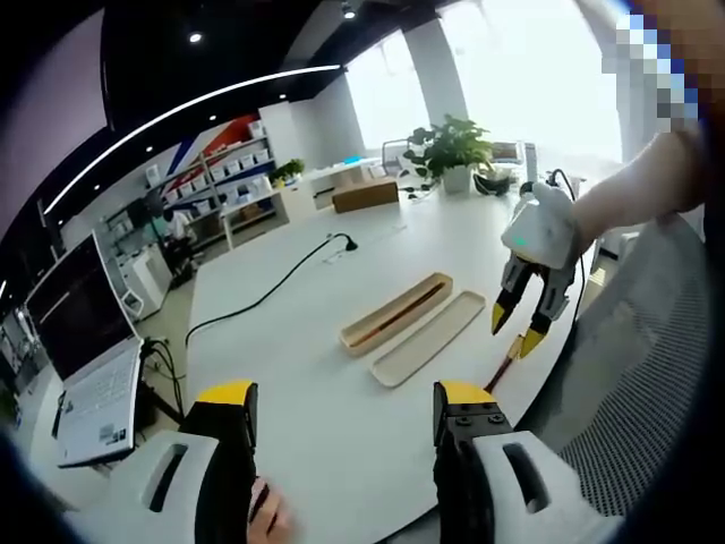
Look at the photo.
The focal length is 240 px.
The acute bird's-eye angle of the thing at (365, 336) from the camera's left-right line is 33°.
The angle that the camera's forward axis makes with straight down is 60°.
